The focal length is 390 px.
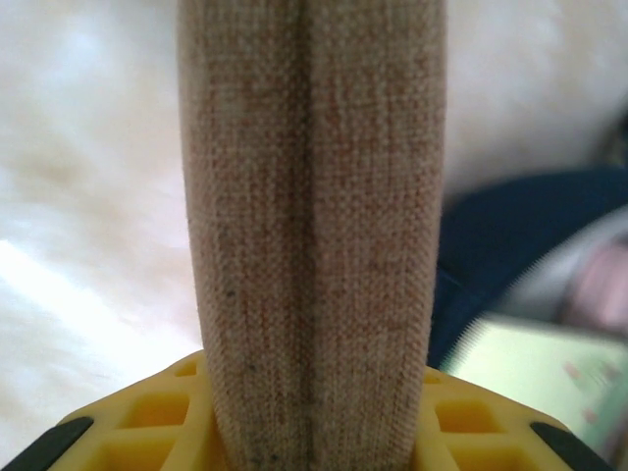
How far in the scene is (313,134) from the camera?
0.173 ft

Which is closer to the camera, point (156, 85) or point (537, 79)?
point (156, 85)

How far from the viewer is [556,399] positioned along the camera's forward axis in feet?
0.781

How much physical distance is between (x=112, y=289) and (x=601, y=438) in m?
0.312

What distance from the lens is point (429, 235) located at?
56 mm

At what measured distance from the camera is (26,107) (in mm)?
147

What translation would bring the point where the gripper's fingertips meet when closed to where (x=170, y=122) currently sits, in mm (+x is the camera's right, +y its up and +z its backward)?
(-61, 85, -74)

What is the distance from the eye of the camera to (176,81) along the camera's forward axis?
6.46 inches

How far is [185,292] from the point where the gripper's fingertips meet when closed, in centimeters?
11.8

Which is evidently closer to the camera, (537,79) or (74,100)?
(74,100)

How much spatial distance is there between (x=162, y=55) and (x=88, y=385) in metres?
0.160

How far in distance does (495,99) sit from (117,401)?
242 mm

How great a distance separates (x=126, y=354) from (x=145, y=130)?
11.1cm

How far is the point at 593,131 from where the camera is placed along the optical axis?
0.876 ft

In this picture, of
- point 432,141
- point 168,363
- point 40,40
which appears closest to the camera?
point 432,141

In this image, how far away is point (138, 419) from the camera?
0.211 ft

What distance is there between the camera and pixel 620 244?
0.795ft

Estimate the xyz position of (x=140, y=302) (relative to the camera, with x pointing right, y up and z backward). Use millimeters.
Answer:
(-81, -31, -187)

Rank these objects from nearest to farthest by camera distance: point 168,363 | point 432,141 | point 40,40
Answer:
1. point 432,141
2. point 40,40
3. point 168,363

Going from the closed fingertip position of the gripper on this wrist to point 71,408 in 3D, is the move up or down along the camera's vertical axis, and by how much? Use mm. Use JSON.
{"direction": "down", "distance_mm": 50}

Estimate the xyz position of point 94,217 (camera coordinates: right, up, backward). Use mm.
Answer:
(-93, 9, -168)

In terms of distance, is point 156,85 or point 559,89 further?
point 559,89

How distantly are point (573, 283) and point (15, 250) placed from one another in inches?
12.70

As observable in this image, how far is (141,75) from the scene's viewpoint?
158 millimetres

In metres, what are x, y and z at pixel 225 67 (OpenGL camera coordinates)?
(-0.011, 0.023, -0.050)

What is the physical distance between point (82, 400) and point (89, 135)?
130mm

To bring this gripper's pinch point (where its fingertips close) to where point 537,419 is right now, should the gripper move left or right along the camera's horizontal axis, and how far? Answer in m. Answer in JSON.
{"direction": "right", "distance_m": 0.037}
